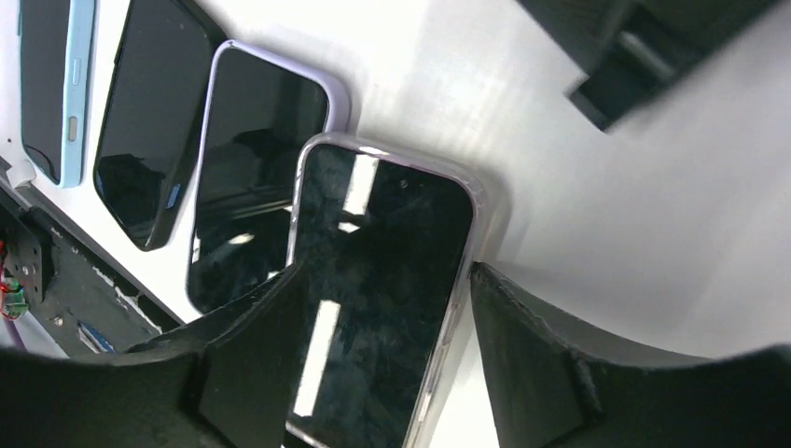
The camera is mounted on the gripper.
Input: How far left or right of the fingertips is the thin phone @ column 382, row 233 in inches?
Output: Left by 0.1 inches
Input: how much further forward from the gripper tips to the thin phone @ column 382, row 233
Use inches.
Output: ~0.4 inches
